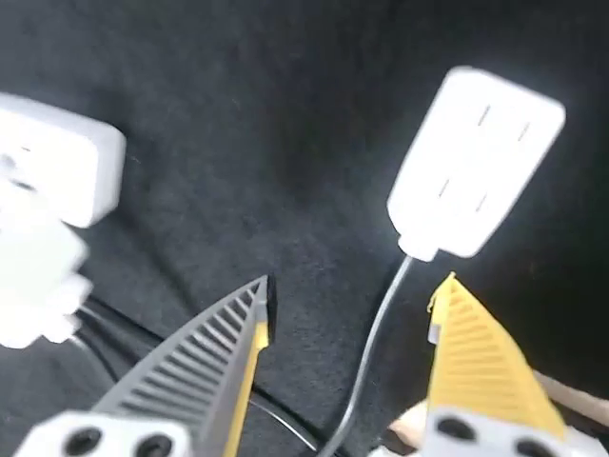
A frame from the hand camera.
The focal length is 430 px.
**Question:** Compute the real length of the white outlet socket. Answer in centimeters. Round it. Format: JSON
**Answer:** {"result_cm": 5}

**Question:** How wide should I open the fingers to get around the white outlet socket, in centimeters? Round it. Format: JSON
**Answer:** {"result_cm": 3}

